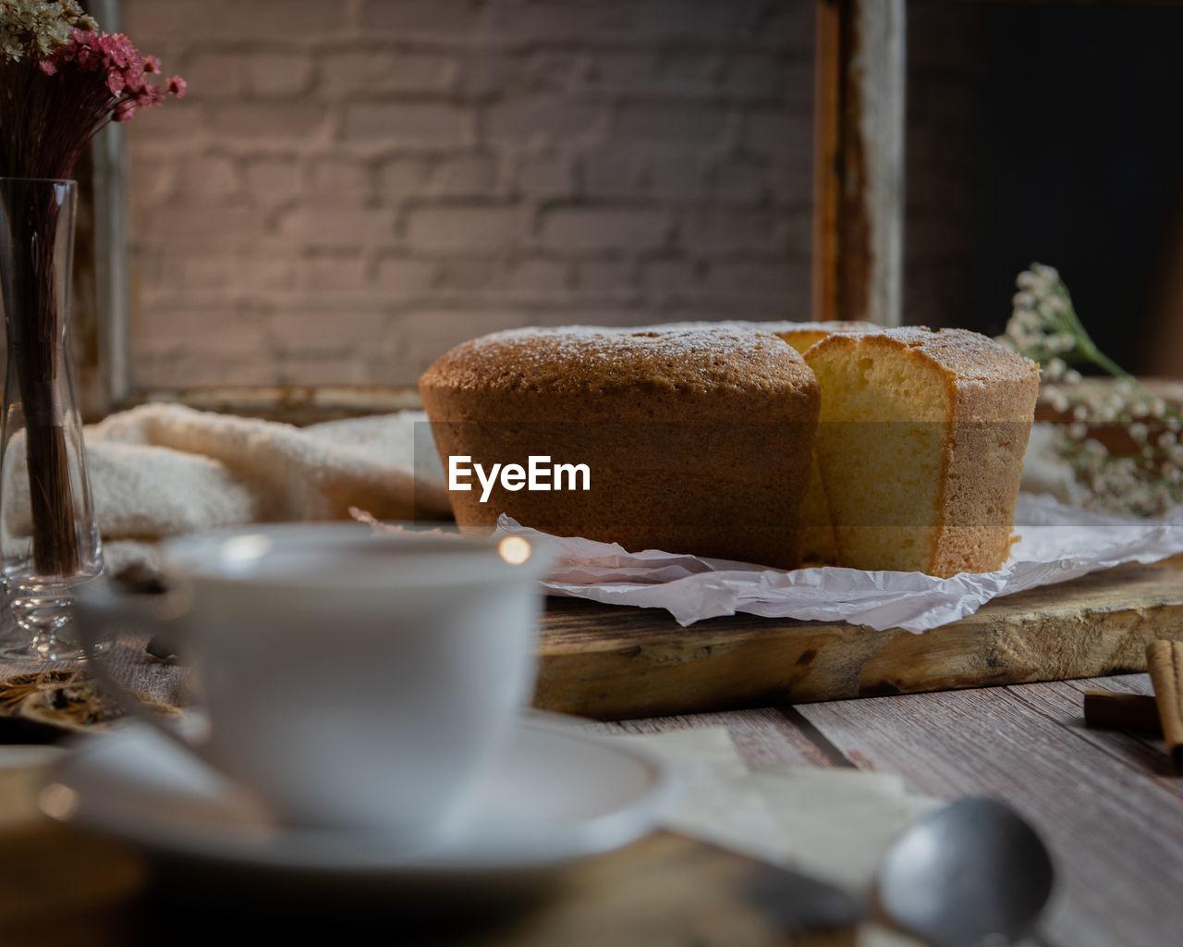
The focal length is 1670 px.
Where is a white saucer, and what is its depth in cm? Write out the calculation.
Pixel: (495, 824)
Opposite edges: (42, 805), (662, 805)
Span in pixels = 662 - 42 = 620 px
True span ~ 14.2 cm
Depth = focal length * true span / span in pixels = 1670 * 14.2 / 620 = 38.2 cm
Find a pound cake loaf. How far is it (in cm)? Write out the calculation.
Pixel: (636, 434)
Opposite edges: (422, 398), (810, 461)
Span in pixels = sqrt((810 - 422)**2 + (461 - 398)**2) = 393 px
True span ~ 15.2 cm
Depth = focal length * true span / span in pixels = 1670 * 15.2 / 393 = 64.6 cm
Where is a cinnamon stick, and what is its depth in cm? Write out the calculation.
Pixel: (1122, 710)
Opposite edges: (1085, 705), (1157, 717)
Span in pixels = sqrt((1157 - 1085)**2 + (717 - 705)**2) = 73 px
True span ~ 2.3 cm
Depth = focal length * true span / span in pixels = 1670 * 2.3 / 73 = 52.6 cm
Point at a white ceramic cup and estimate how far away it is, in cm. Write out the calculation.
Pixel: (345, 663)
Opposite edges: (79, 621), (529, 692)
Span in pixels = sqrt((529 - 79)**2 + (692 - 621)**2) = 456 px
True span ~ 10.3 cm
Depth = focal length * true span / span in pixels = 1670 * 10.3 / 456 = 37.7 cm
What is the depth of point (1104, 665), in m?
0.61
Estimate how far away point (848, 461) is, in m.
0.68
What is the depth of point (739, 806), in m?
0.44
